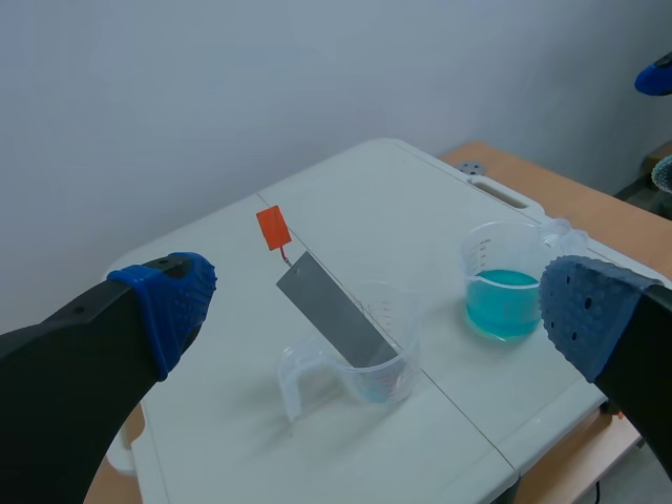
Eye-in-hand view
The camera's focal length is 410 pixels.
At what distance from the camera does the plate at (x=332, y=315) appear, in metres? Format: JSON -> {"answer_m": 0.374}
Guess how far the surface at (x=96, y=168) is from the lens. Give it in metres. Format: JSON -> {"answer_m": 0.683}
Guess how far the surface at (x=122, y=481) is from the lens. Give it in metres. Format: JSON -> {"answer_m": 0.474}
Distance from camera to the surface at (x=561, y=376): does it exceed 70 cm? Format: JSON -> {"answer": false}
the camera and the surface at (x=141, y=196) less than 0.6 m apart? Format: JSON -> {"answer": false}
